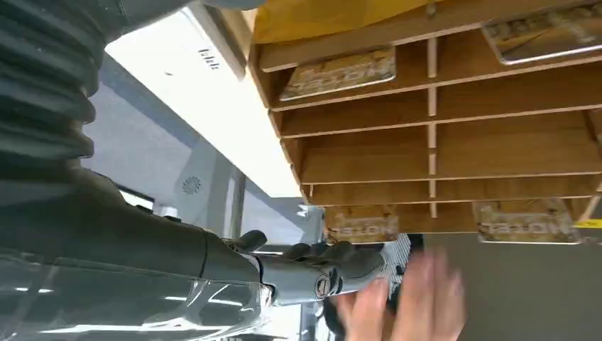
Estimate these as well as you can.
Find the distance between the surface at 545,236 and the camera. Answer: about 19.5 cm
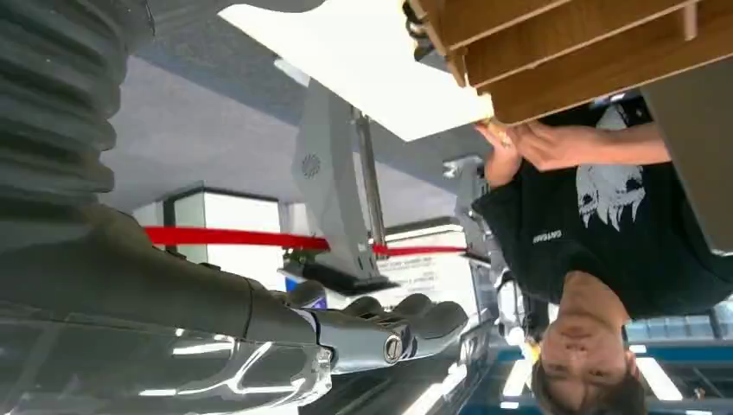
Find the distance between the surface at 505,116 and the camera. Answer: about 24.7 cm
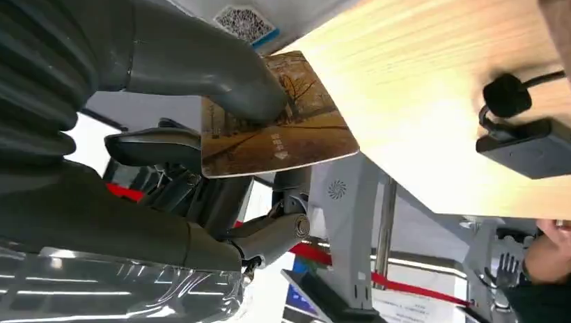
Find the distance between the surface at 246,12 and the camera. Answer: about 14.4 cm
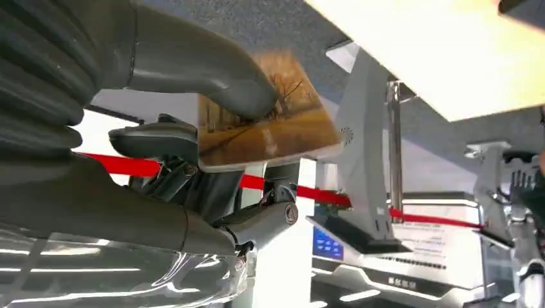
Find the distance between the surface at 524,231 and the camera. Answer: about 143.9 cm
